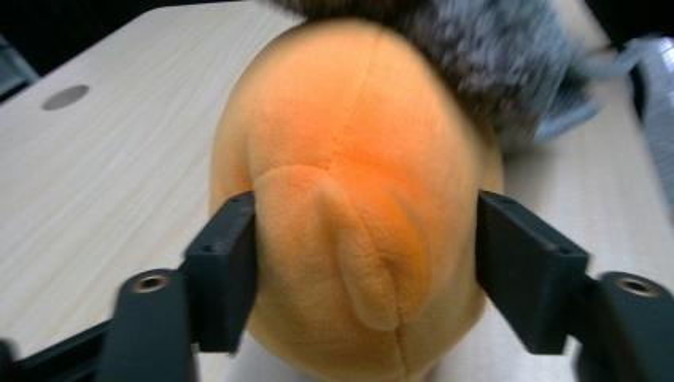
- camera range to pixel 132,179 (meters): 0.259
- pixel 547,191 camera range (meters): 0.190
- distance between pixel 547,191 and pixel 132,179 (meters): 0.279
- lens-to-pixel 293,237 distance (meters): 0.078
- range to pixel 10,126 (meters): 0.350
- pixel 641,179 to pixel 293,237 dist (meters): 0.207
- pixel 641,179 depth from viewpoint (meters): 0.187
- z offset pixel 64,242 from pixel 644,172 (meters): 0.036
